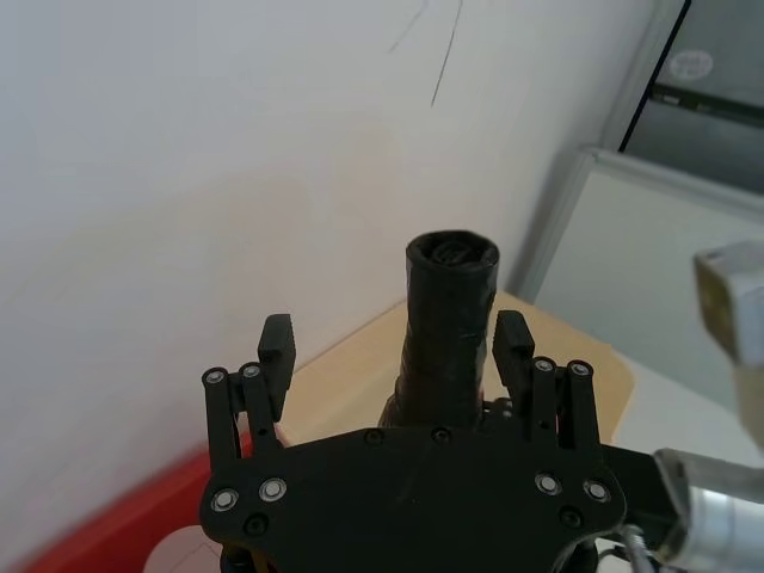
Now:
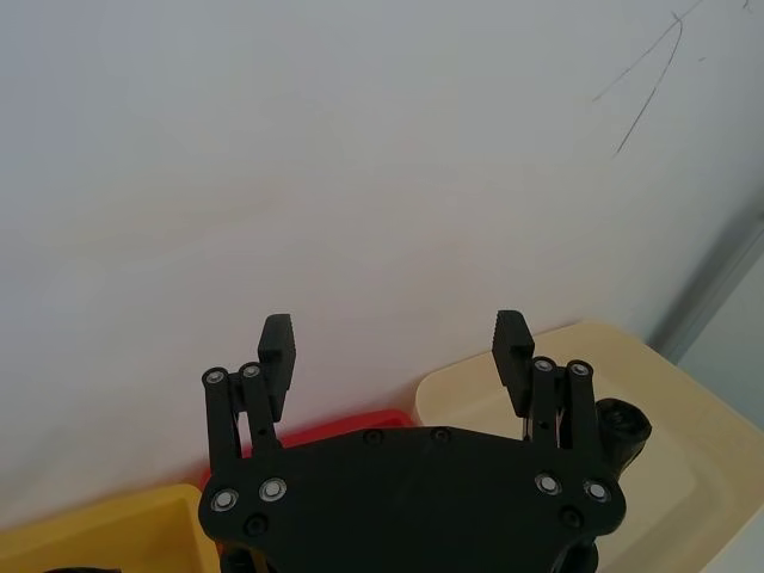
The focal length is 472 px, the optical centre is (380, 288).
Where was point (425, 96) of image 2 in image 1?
[166, 57]
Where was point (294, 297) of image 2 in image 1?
[49, 339]
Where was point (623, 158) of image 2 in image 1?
[434, 110]
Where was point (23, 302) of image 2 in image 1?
out of view
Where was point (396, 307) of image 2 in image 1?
[209, 315]
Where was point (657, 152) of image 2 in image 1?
[467, 101]
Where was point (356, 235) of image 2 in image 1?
[120, 245]
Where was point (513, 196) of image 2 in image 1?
[322, 166]
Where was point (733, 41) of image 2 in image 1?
out of view
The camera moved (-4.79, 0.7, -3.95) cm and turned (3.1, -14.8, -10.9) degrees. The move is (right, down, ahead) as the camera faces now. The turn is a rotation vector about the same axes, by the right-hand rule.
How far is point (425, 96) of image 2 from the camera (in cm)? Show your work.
Match in image 1: (166, 57)
Lens distortion: small
Corrected for the turn = (166, 57) rotated by (-3.1, 14.8, 10.9) degrees = (343, 80)
Disparity in x = 343 - 425 = -82 px
Pixels from centre = 343 - 380 = -37 px
Depth = (focal length · move right - pixels from centre · move ahead) / disparity = (472 · (-4.79) - (-37) · (-3.95)) / (-82) = (-2260.88 - 146.15) / (-82) = -2407.03 / (-82) = 29.4 cm
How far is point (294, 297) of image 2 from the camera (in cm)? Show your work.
Match in image 1: (49, 339)
Lens distortion: small
Corrected for the turn = (49, 339) rotated by (-3.1, 14.8, 10.9) degrees = (199, 312)
Disparity in x = 199 - 294 = -95 px
Pixels from centre = 199 - 380 = -181 px
Depth = (focal length · move right - pixels from centre · move ahead) / disparity = (472 · (-4.79) - (-181) · (-3.95)) / (-95) = (-2260.88 - 714.95) / (-95) = -2975.83 / (-95) = 31.3 cm
